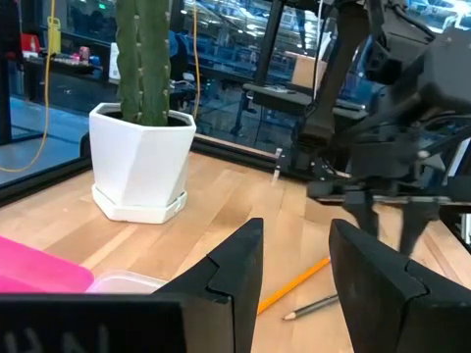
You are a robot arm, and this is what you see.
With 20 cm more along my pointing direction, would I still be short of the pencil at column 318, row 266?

Yep

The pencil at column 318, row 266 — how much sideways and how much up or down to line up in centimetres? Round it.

Right 5 cm, then down 20 cm

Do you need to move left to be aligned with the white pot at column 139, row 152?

Yep

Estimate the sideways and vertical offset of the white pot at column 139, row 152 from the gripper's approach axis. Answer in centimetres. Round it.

Left 17 cm, then down 4 cm

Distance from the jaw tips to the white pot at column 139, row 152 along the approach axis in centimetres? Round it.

28 cm

